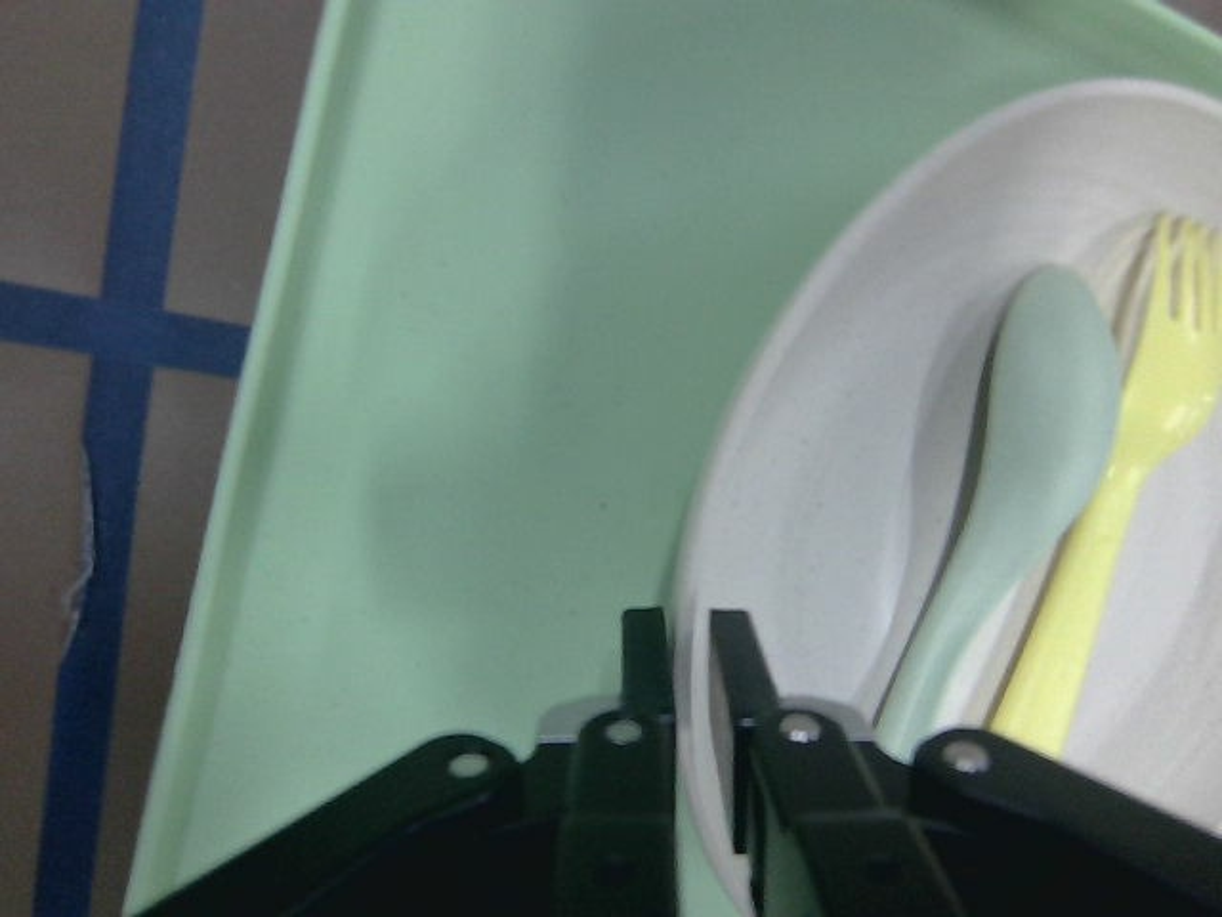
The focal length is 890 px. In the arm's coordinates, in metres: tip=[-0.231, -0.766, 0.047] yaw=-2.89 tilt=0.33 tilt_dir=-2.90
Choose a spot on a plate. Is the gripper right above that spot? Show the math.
Plate: at (821, 520)
Spot straight below the gripper: (690, 672)
Offset right in the image: about 0.038 m
Offset up in the image: about 0.018 m
Image right, in the arm's axes = (cos(yaw), sin(yaw)) = (cos(-2.89), sin(-2.89)) = (-0.969, -0.249)
Image up, in the arm's axes = (-sin(yaw), cos(yaw)) = (0.249, -0.969)
Move = offset right * image right + offset up * image up = 0.038 * (-0.969, -0.249) + 0.018 * (0.249, -0.969) = (-0.032, -0.027) m
New position = tip + move = (-0.231, -0.766) + (-0.032, -0.027) = (-0.263, -0.793) m
Length of the move = sqrt((-0.032)^2 + (-0.027)^2) = 0.042 m
Lined up (within 0.02 m)? 0.042 >= 0.02, so no
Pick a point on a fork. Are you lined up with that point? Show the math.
Fork: at (1173, 381)
Spot straight below the gripper: (690, 672)
Offset right in the image: about 0.120 m
Offset up in the image: about 0.044 m
Image right, in the arm's axes = (cos(yaw), sin(yaw)) = (cos(-2.89), sin(-2.89)) = (-0.969, -0.249)
Image up, in the arm's axes = (-sin(yaw), cos(yaw)) = (0.249, -0.969)
Move = offset right * image right + offset up * image up = 0.120 * (-0.969, -0.249) + 0.044 * (0.249, -0.969) = (-0.105, -0.073) m
New position = tip + move = (-0.231, -0.766) + (-0.105, -0.073) = (-0.336, -0.839) m
Length of the move = sqrt((-0.105)^2 + (-0.073)^2) = 0.128 m
Lined up (within 0.02 m)? 0.128 >= 0.02, so no
